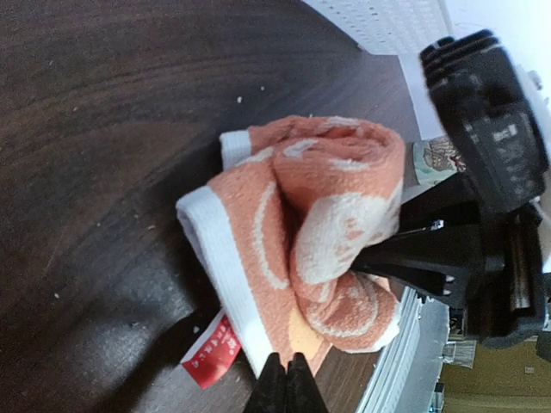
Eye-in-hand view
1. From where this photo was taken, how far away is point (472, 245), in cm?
10.3 cm
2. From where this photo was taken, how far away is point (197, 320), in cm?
11.1 cm
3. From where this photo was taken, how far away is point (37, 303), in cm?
6.3 cm
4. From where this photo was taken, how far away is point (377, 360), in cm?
26.8 cm
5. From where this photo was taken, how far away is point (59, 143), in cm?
7.2 cm
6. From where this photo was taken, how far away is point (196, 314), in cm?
11.1 cm
